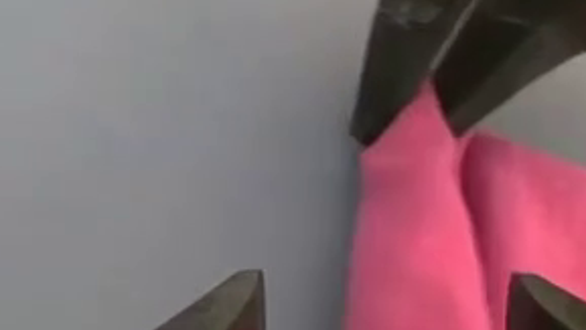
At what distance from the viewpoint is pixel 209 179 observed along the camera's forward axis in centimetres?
17.3

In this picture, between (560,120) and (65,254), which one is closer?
(65,254)

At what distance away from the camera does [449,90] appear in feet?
0.623

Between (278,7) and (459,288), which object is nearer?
(459,288)

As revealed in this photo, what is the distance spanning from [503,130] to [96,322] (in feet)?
0.500

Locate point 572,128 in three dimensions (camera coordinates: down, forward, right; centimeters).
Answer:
(-1.3, 23.9, 10.4)

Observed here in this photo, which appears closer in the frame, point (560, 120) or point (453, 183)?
point (453, 183)

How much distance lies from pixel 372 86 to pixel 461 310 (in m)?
0.069

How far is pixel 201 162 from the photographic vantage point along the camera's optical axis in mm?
175

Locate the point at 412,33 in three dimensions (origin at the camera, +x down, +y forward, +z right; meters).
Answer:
(-0.036, 0.180, 0.033)

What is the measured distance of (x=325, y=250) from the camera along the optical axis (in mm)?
171

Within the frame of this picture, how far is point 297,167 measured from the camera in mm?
185

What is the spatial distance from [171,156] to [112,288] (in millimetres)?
41

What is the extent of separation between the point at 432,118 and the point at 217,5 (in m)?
0.082

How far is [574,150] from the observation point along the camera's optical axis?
0.758 feet

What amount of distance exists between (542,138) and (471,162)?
4.0 cm

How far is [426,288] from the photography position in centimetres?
14.9

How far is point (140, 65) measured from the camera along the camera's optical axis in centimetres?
19.0

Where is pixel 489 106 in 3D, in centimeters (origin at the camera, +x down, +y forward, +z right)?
(-1.7, 18.6, 5.6)

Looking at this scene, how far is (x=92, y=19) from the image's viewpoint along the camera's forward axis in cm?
19.4

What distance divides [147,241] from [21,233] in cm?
2.7
